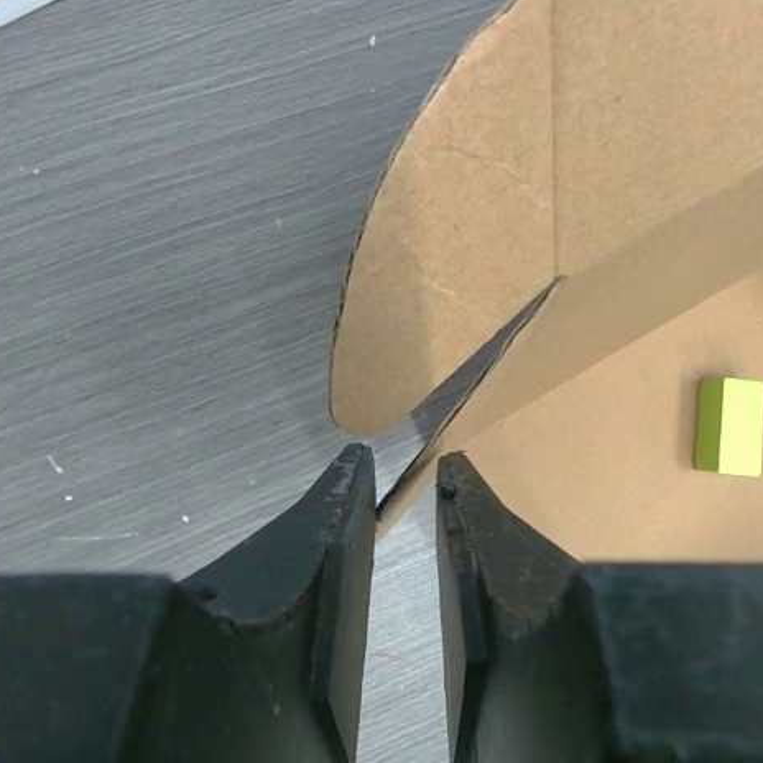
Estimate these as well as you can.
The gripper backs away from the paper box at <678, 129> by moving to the left.
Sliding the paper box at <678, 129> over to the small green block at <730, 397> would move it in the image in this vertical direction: down.
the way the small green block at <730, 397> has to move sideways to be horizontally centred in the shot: left.
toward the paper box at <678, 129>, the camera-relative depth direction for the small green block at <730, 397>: closer
